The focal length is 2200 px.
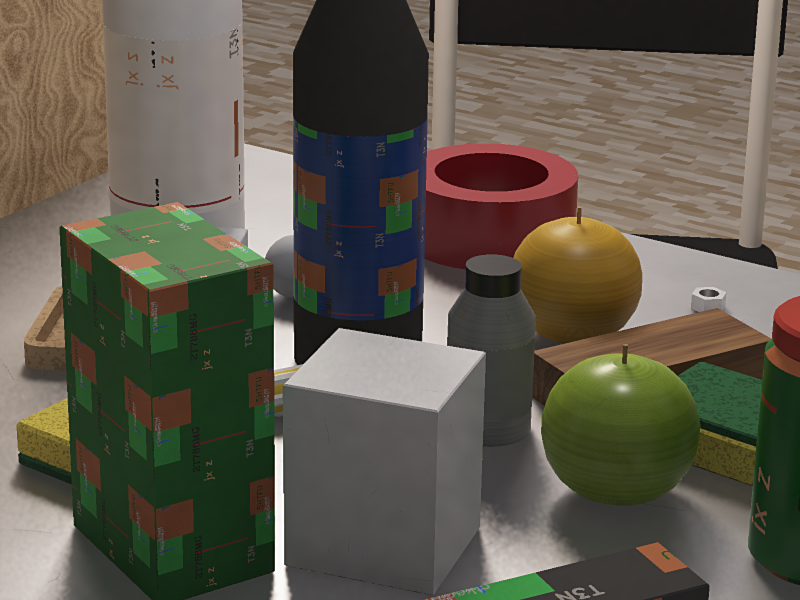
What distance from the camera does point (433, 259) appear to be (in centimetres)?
143.9

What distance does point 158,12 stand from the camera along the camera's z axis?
1.35 metres

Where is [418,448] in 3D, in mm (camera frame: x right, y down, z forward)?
(9, 69, 1023)

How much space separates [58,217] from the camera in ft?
4.93

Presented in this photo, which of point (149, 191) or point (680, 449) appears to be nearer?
point (680, 449)

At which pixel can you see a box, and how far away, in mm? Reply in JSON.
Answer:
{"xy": [170, 398], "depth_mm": 999}

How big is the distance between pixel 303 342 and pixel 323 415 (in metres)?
0.24

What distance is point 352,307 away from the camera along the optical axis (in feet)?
4.09

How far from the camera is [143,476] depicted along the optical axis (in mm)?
1020

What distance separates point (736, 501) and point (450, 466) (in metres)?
0.18

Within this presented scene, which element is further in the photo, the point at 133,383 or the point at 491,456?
the point at 491,456

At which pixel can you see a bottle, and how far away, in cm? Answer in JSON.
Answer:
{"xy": [504, 340], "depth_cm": 117.2}

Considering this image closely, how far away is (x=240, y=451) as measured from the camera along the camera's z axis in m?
1.03

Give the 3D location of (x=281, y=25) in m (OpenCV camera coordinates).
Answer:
(-0.280, -0.648, 5.193)

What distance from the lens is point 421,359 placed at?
3.489ft

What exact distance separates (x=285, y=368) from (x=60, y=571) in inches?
8.35

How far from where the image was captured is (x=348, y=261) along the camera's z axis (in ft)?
4.06

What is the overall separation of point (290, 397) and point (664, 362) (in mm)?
281

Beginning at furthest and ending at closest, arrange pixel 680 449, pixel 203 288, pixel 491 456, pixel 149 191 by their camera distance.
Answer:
pixel 149 191 > pixel 491 456 > pixel 680 449 > pixel 203 288
